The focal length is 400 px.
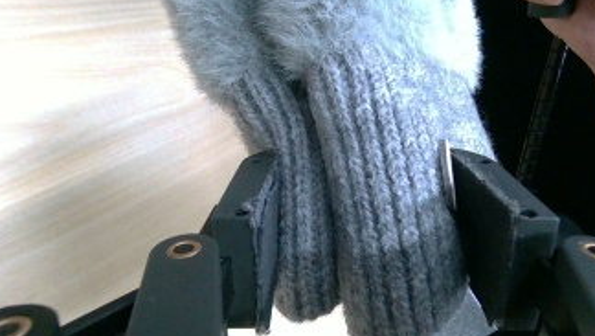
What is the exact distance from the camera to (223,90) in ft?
0.329

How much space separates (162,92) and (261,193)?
0.623ft

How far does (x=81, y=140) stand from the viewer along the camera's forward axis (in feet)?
0.681

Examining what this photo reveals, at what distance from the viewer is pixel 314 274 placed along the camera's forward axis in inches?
3.53

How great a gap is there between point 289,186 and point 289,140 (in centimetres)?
1.1

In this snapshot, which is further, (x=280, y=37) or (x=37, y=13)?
(x=37, y=13)

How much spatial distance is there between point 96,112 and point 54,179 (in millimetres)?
43

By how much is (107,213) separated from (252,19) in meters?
0.141

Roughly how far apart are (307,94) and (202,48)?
2.9 cm

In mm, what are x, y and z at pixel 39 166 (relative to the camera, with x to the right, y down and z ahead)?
(-118, -1, 191)

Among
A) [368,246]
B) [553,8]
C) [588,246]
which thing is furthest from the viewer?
[553,8]

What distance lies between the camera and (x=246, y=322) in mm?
76

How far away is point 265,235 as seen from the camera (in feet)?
0.261

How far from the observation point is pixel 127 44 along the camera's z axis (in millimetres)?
248

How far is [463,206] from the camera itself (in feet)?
0.281

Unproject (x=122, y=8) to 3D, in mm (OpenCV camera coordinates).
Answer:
(-111, -102, 258)

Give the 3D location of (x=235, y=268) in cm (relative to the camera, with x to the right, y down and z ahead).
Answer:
(-1.1, 1.8, 7.3)

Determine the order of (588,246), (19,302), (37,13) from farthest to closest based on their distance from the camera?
1. (37,13)
2. (19,302)
3. (588,246)

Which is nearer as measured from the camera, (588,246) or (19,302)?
(588,246)

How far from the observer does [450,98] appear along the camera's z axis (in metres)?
0.094

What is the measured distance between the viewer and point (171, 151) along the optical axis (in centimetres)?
23.3

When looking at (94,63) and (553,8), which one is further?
(94,63)

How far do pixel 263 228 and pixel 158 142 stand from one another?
171mm
